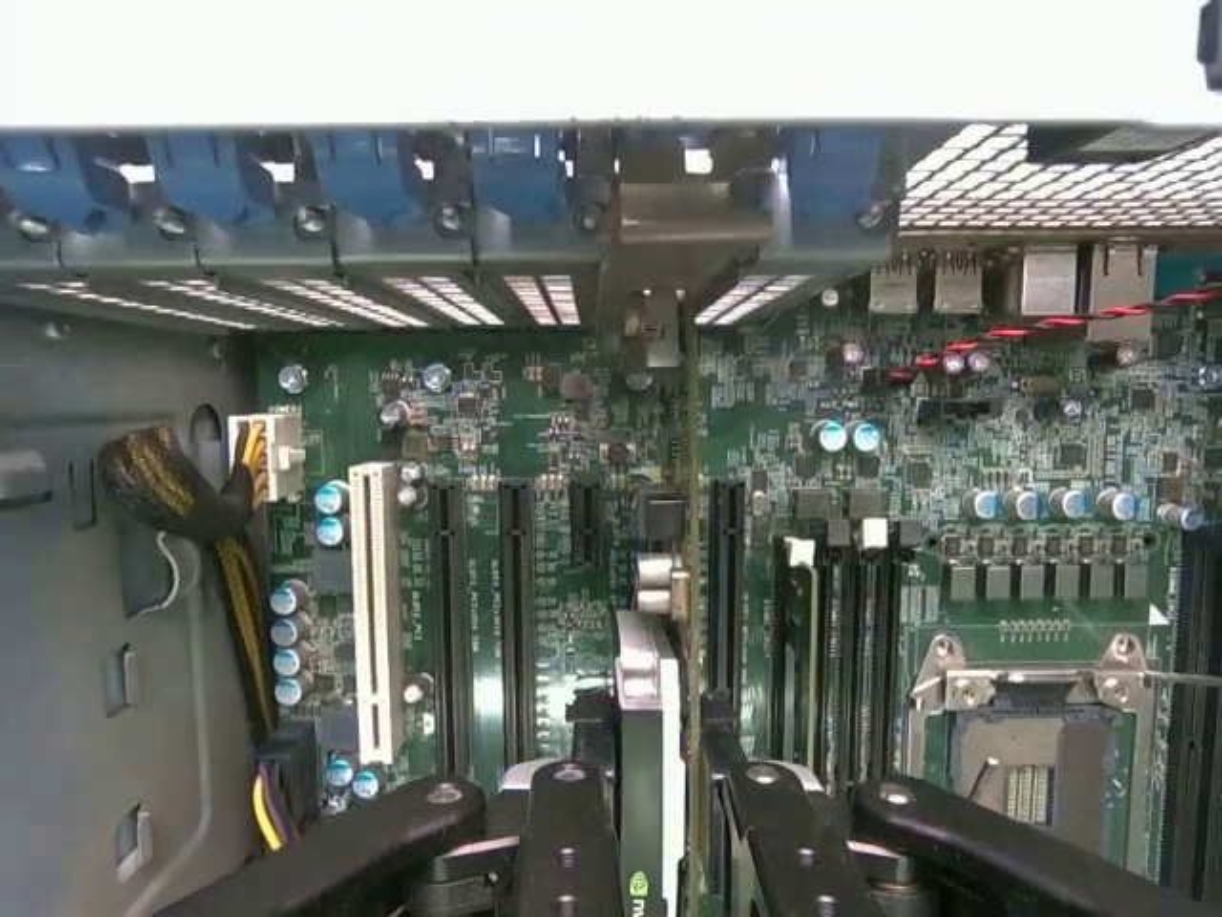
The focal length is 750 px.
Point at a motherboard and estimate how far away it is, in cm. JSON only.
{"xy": [940, 553], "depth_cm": 22.5}
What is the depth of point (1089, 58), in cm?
6.8
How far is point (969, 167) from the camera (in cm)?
13.3
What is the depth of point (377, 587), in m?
0.211
